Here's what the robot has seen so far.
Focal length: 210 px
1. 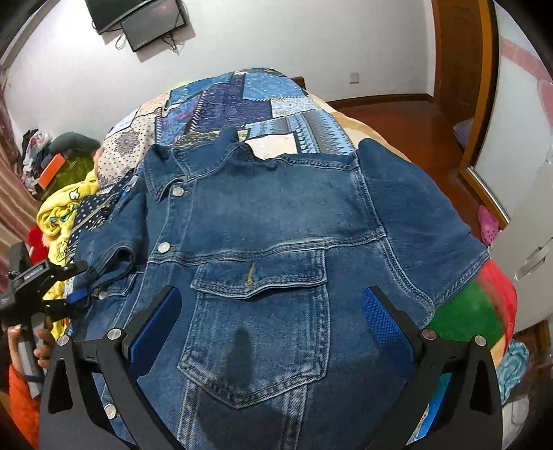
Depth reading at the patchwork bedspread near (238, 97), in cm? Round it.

55 cm.

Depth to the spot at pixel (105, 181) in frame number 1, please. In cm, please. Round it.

54 cm.

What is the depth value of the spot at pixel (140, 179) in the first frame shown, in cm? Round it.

33 cm.

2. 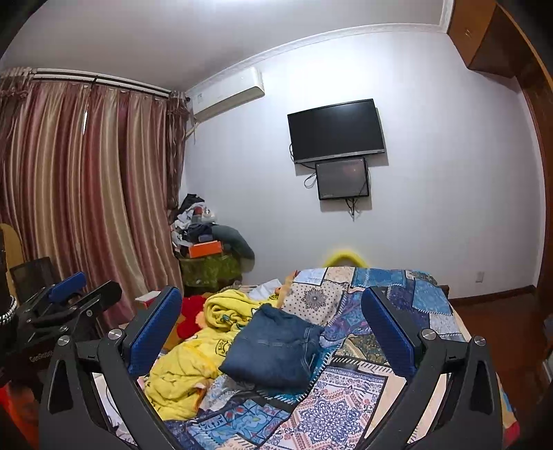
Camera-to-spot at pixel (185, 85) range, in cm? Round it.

196 cm.

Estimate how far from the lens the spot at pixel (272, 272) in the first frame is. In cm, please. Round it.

20 cm.

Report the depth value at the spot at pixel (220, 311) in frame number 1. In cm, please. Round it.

18 cm.

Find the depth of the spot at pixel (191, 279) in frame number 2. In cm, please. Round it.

182 cm.

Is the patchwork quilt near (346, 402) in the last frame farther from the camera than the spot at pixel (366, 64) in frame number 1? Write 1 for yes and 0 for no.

0

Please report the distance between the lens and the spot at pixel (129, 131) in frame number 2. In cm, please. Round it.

158 cm.

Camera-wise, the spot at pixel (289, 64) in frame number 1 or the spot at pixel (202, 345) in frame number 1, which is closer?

The spot at pixel (202, 345) in frame number 1.

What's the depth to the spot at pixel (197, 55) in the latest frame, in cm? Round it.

147 cm.

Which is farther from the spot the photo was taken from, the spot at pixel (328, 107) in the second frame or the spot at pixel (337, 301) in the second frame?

The spot at pixel (328, 107) in the second frame.

